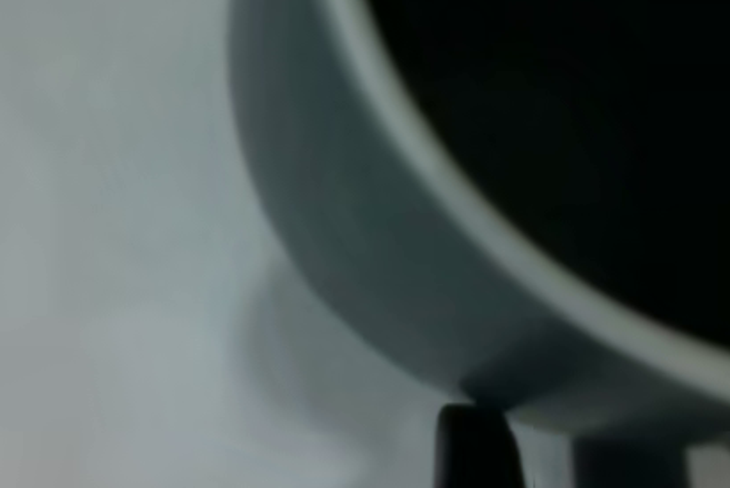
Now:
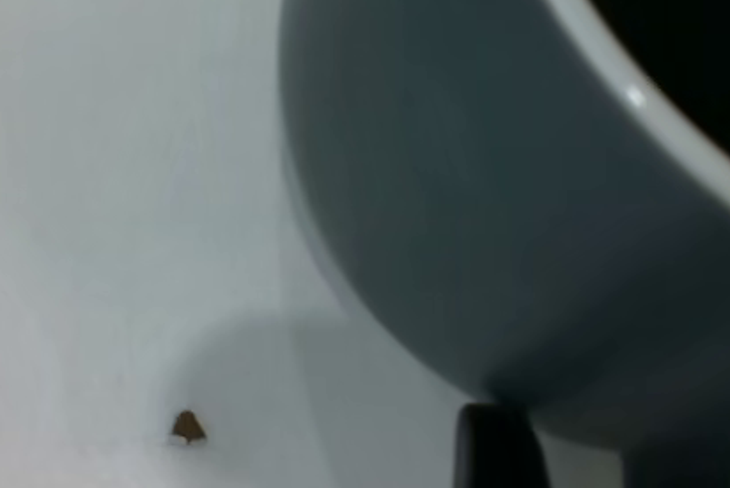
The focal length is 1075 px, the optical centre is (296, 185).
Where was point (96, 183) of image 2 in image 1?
out of view
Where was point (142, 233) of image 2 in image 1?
out of view
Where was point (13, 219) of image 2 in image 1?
out of view
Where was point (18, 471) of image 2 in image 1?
out of view
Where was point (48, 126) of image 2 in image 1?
out of view
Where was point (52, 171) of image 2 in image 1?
out of view
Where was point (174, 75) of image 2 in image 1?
out of view
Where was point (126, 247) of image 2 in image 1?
out of view
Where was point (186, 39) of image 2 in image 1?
out of view
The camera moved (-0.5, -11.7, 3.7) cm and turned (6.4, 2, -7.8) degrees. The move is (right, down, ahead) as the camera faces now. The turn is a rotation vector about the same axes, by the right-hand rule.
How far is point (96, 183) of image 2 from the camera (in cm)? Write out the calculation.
Match in image 1: out of view, so can't triangulate
Estimated depth ≈ 14.3 cm
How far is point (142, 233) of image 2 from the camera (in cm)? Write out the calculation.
Match in image 1: out of view, so can't triangulate
Estimated depth ≈ 14.3 cm
